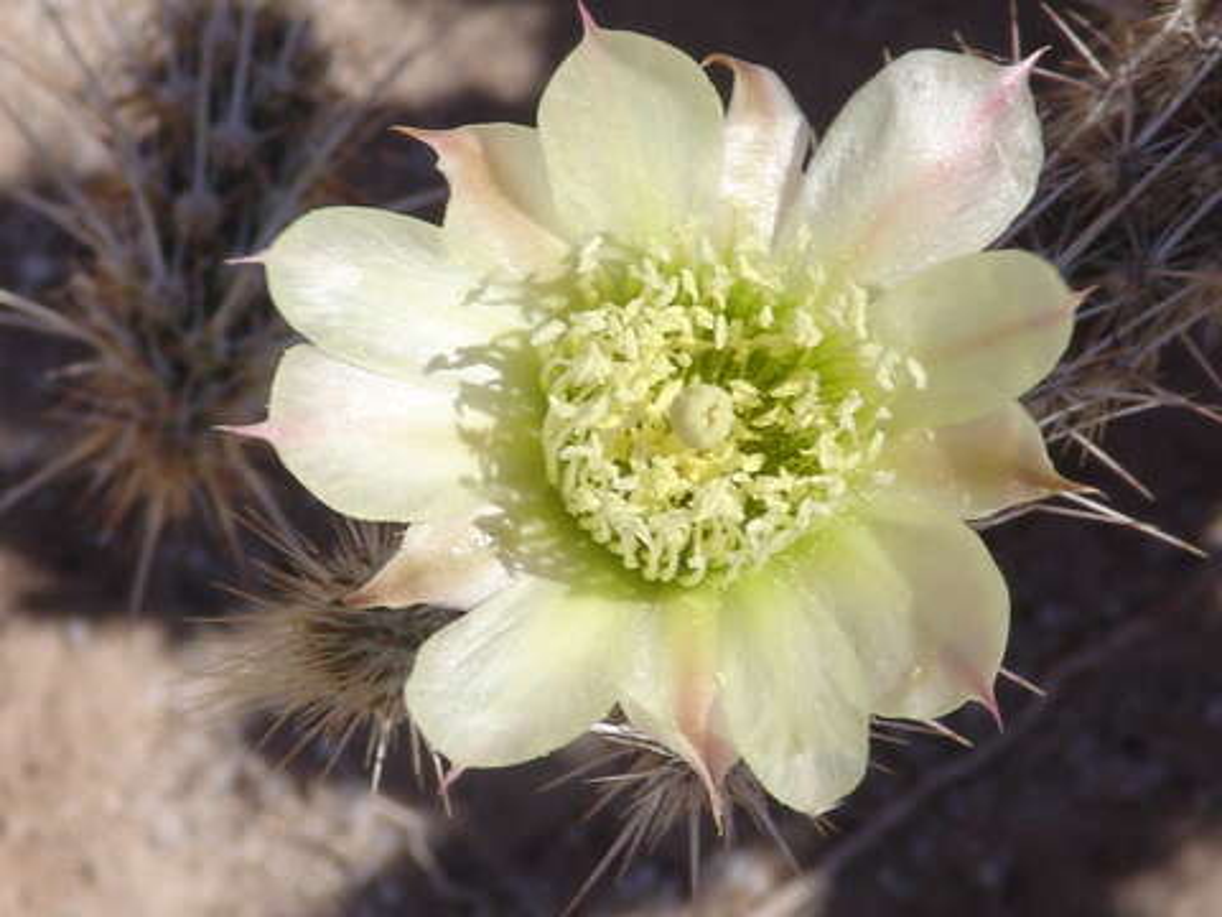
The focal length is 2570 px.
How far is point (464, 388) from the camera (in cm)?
23.5
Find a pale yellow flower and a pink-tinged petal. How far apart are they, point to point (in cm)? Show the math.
Pale yellow flower: pixel (693, 406), depth ≈ 23.3 cm
Pink-tinged petal: pixel (378, 291), depth ≈ 22.9 cm
Gap in the image plane ≈ 3.0 cm
Depth gap = 23.3 − 22.9 = 0.4 cm
Distance = √(gap in the image plane² + depth gap²) = √(3.0² + 0.4²) = 3.0 cm
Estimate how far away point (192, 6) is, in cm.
30.1
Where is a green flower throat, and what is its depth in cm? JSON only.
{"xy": [709, 403], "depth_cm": 23.3}
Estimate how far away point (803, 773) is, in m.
0.217
